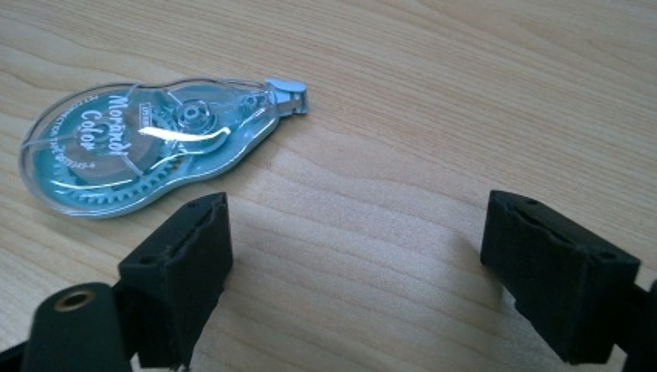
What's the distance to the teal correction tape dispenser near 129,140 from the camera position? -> Along the camera's viewing axis, the teal correction tape dispenser near 129,140 is 10.9 cm out.
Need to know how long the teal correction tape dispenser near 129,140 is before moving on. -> Along its longest axis, the teal correction tape dispenser near 129,140 measures 9.4 cm.
